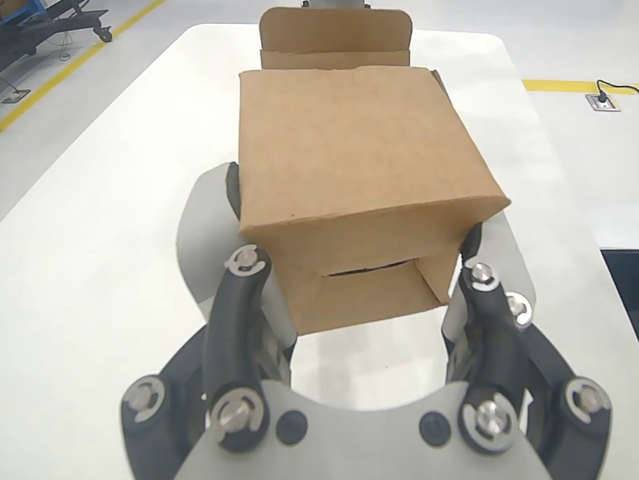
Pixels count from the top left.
Guess how far the brown carton at (367,181) is from the lens.
[A] 6.5 centimetres
[B] 17.5 centimetres
[C] 10.7 centimetres
[D] 28.8 centimetres
[C]
What would a ruler say the brown carton at (367,181) is, lengthwise?
[A] 15.9 centimetres
[B] 10.1 centimetres
[A]
